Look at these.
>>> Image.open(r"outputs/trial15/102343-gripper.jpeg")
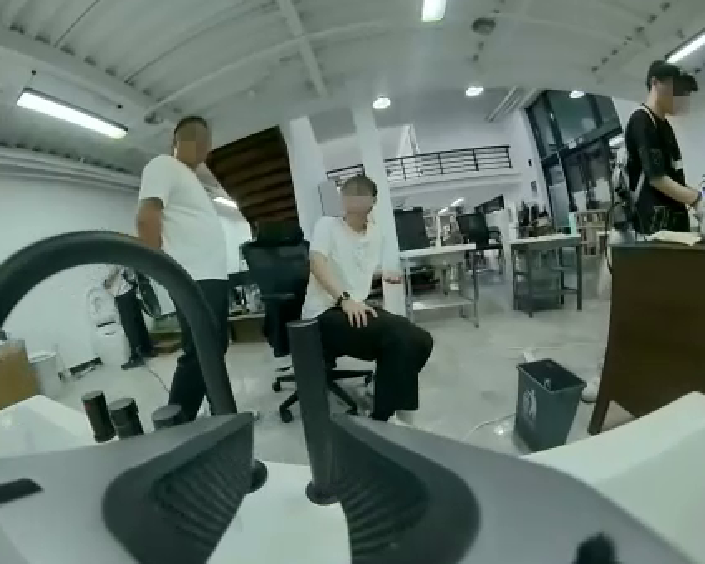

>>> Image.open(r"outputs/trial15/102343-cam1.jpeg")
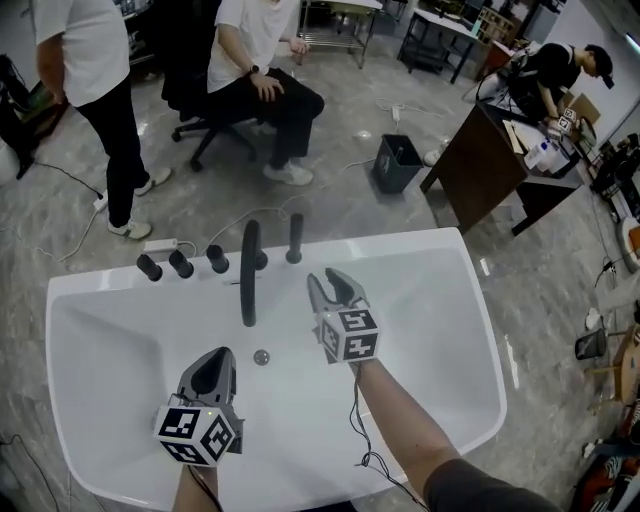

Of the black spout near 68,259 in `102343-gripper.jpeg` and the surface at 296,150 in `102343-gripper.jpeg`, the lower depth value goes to the black spout near 68,259 in `102343-gripper.jpeg`.
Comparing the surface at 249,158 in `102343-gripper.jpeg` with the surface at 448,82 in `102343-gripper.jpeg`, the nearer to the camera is the surface at 448,82 in `102343-gripper.jpeg`.
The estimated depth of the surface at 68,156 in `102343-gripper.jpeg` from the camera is 1.85 metres.
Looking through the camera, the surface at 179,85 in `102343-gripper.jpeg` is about 1.87 metres away.
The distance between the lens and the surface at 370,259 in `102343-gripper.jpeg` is 1.41 metres.
